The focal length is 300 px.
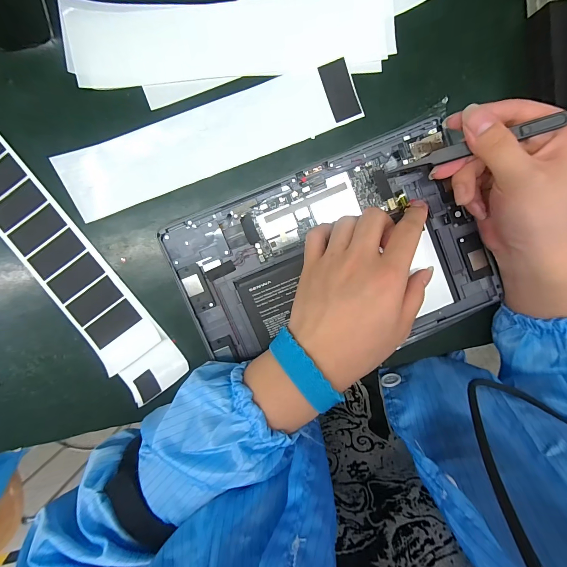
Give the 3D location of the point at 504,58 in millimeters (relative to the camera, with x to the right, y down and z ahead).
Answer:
(202, -206, 257)

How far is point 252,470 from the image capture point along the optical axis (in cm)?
19.5

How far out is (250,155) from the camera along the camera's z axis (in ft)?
0.875

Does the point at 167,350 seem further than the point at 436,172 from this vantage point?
Yes

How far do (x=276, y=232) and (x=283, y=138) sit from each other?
0.293 feet

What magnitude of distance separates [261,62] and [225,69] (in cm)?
3.2

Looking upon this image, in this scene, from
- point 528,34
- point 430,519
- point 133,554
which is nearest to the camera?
point 430,519

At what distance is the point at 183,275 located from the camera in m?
0.253

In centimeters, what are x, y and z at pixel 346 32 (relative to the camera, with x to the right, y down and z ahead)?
(5.5, -22.0, 24.8)

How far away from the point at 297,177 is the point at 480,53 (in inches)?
8.21

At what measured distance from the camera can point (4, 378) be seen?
294 millimetres

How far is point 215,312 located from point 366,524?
0.184 metres

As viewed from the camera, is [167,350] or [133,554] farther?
[167,350]

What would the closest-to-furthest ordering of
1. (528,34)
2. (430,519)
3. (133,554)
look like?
1. (430,519)
2. (133,554)
3. (528,34)

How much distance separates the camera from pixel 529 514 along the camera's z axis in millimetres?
175

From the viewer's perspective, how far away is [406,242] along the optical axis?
0.200 metres

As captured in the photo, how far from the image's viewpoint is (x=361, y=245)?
0.676 feet

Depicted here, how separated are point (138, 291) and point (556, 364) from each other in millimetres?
357

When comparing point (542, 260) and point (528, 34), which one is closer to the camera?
point (542, 260)

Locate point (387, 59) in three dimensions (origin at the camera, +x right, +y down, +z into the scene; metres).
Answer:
(0.092, -0.199, 0.251)

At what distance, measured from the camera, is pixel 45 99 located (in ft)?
0.838

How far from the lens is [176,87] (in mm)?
256

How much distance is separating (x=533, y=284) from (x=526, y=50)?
0.213 meters
